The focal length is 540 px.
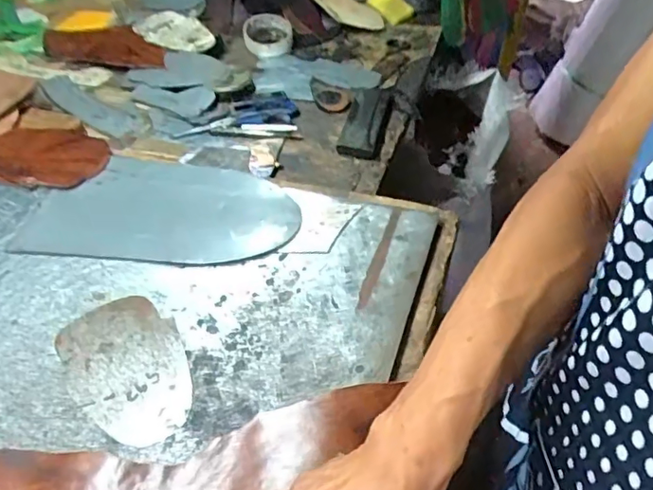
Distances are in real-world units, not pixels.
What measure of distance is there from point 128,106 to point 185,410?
20.74 inches

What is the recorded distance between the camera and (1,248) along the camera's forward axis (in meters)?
0.62

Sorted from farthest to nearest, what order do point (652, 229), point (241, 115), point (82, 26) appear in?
point (82, 26) > point (241, 115) > point (652, 229)

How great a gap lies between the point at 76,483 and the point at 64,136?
470 millimetres

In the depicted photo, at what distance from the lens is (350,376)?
0.48 metres

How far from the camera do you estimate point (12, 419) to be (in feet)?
1.56

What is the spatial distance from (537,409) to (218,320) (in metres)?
0.30

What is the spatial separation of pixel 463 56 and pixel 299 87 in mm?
432

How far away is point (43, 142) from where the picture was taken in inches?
28.77

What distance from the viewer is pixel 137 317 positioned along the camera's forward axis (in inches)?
21.29

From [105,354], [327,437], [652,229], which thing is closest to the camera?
[652,229]

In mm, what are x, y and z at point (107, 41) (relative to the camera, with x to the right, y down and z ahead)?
(-353, -331, 916)

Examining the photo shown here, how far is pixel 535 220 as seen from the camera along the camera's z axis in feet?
1.17

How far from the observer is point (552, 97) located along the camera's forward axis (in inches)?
81.05

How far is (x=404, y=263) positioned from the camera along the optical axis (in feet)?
1.81

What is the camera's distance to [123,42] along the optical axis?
2.979ft

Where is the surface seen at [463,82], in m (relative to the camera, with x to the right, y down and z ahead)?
(0.297, -0.350, 1.152)

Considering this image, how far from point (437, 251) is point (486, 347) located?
0.24 m

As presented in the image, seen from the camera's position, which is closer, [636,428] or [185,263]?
[636,428]

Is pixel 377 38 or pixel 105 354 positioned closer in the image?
pixel 105 354

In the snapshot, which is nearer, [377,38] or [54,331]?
[54,331]

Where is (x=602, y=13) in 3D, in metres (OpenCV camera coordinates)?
(0.978, -0.821, 1.852)

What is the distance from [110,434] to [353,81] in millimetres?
642
